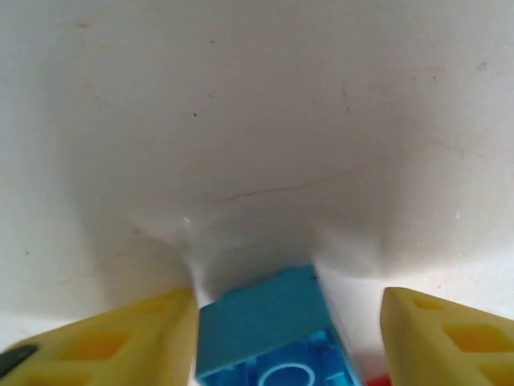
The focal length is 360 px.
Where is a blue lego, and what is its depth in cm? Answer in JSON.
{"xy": [268, 337], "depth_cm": 8.1}
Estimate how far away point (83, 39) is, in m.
0.065
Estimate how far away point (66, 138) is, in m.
0.072
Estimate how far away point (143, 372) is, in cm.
6.1
